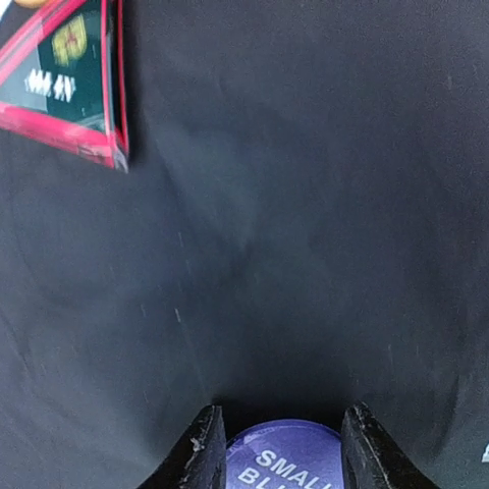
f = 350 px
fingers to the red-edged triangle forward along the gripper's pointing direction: 1.1 inches.
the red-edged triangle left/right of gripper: Left.
